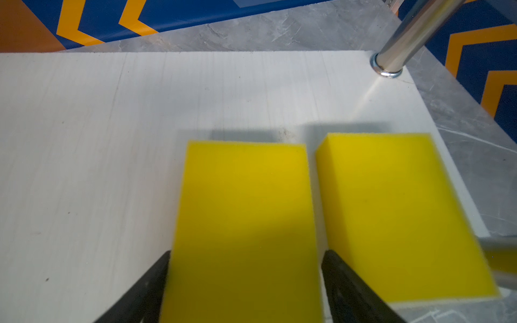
<question>If this photo were flipped horizontally, which side would the yellow sponge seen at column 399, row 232 be on, right or left?</question>
<answer>left</answer>
<question>If the yellow sponge must end up exactly halfway across the photo, which way does it travel, left or right?</question>
<answer>left</answer>
